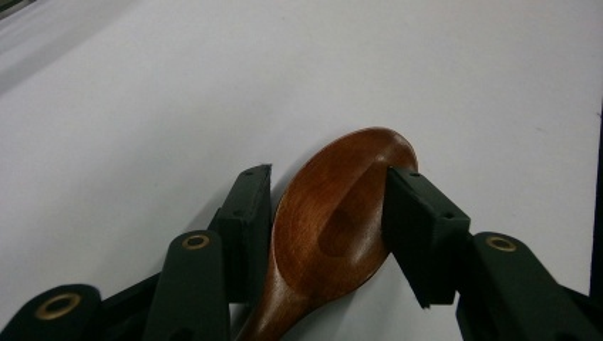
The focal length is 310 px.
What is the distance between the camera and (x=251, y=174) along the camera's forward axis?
0.09 meters

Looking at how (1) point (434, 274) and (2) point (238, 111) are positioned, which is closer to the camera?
(1) point (434, 274)

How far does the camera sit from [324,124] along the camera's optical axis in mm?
135

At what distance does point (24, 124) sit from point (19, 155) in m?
0.01

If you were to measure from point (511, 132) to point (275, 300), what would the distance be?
0.465 feet

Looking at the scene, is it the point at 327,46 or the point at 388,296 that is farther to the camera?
the point at 327,46

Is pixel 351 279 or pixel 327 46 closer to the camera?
pixel 351 279

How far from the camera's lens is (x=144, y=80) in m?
0.13

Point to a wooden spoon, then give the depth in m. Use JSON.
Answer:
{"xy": [334, 228], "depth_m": 0.094}

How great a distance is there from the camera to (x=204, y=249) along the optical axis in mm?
63

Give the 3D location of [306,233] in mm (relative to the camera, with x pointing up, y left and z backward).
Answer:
(-19, -1, -92)

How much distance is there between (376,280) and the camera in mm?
105

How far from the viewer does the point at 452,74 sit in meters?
0.16

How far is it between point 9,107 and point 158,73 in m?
0.05

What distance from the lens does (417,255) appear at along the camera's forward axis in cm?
7.6

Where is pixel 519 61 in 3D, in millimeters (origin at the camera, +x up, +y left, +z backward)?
(63, -125, -176)

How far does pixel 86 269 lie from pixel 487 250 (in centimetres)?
11.2

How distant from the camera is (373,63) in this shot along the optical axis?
0.510 feet
